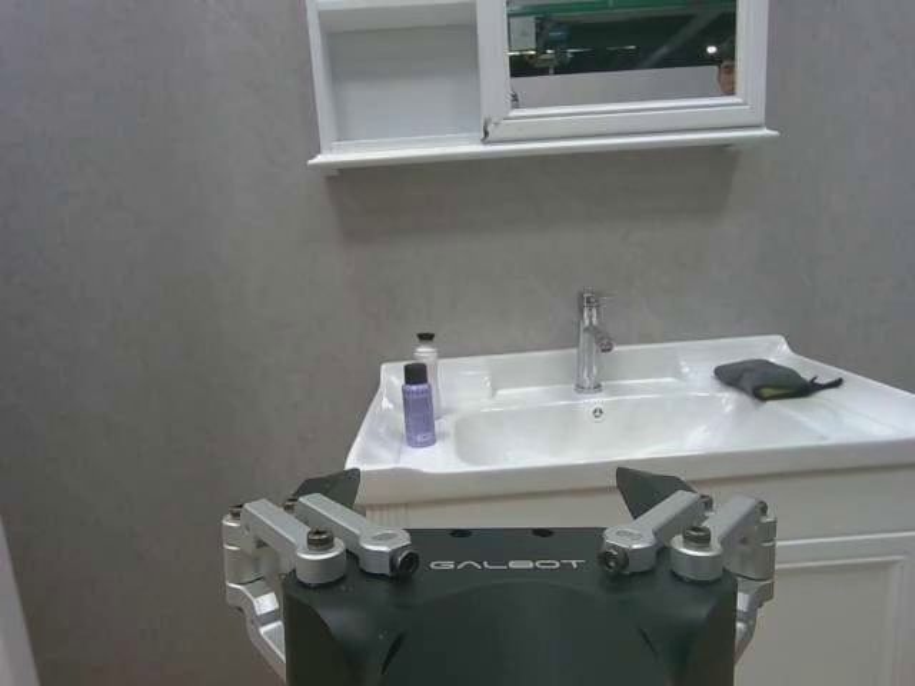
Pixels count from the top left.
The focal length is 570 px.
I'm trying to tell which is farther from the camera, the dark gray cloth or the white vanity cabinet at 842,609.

dark gray cloth

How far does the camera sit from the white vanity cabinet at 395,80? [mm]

962

